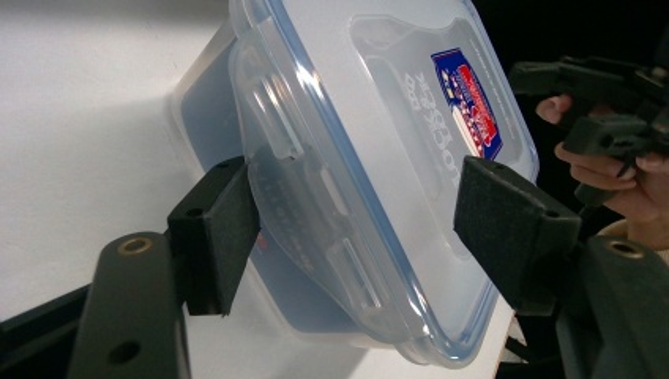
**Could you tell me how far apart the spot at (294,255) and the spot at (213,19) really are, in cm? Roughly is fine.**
distance from the spot at (294,255) to the spot at (213,19) is roughly 12 centimeters

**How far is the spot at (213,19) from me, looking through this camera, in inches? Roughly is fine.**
The distance from the camera to the spot at (213,19) is 6 inches.

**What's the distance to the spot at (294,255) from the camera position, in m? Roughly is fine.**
The spot at (294,255) has a depth from the camera of 0.09 meters.

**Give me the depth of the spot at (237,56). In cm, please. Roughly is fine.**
Relative to the camera, the spot at (237,56) sits at a depth of 8 centimeters.

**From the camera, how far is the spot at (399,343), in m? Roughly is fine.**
Relative to the camera, the spot at (399,343) sits at a depth of 0.08 meters.

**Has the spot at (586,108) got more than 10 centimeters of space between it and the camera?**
Yes.

